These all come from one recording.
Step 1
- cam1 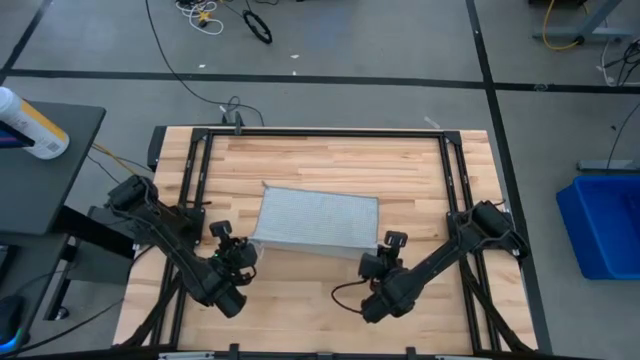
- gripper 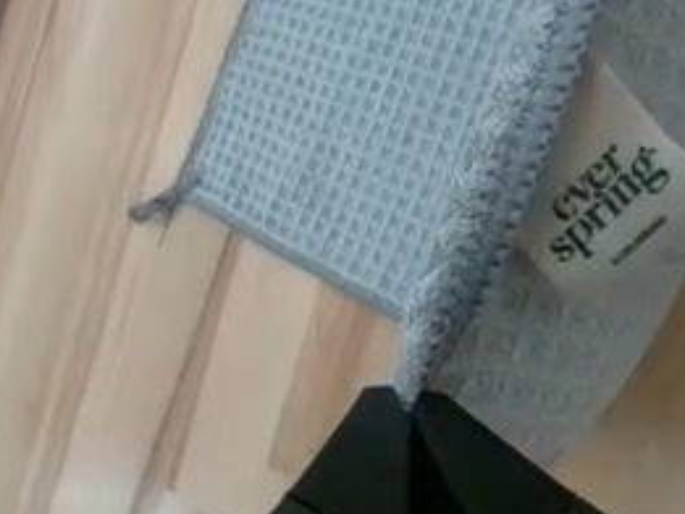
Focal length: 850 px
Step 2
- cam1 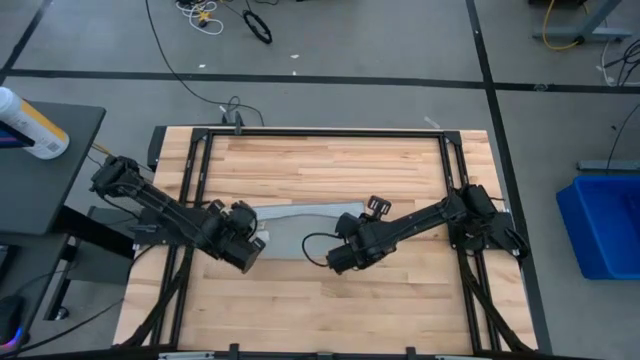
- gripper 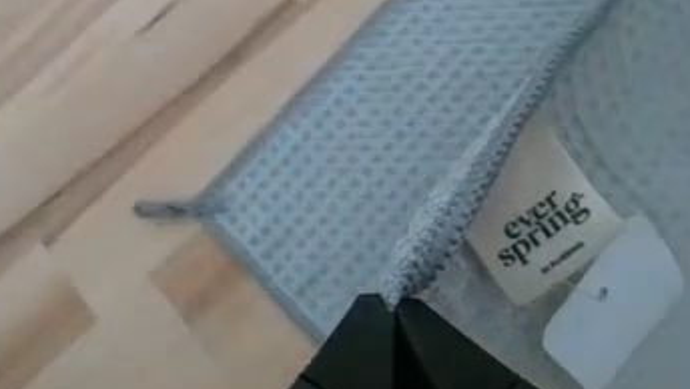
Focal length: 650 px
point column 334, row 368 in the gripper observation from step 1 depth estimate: 29.8 cm
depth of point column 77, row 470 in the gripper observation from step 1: 37.5 cm
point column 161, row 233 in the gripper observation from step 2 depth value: 27.7 cm
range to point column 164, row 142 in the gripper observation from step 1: 37.3 cm
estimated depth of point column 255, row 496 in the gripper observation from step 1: 31.1 cm
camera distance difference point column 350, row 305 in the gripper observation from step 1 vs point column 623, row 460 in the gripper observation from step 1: 6.5 cm
